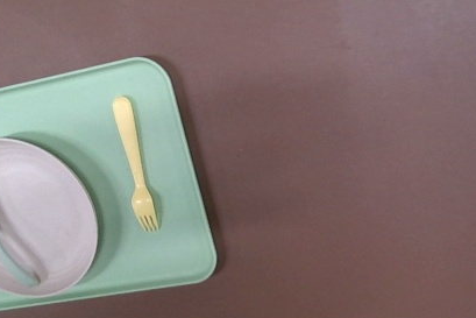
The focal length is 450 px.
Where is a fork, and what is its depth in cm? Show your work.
Location: (144, 210)
Edge pixels: (117, 96), (150, 231)
Size in pixels = sqrt((150 - 117)^2 + (231 - 96)^2) = 139 px
Physical size ≈ 15.7 cm
Distance from the camera = focal length * physical size / size in pixels = 450 * 15.7 / 139 = 50.8 cm
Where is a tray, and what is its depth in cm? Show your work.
Location: (58, 113)
Edge pixels: (26, 83), (76, 299)
Size in pixels = sqrt((76 - 26)^2 + (299 - 83)^2) = 222 px
Physical size ≈ 26.7 cm
Distance from the camera = focal length * physical size / size in pixels = 450 * 26.7 / 222 = 54.1 cm
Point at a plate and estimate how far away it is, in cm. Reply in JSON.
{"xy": [41, 202], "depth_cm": 53.3}
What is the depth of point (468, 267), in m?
0.513
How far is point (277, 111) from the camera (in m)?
0.481
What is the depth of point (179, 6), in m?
0.457
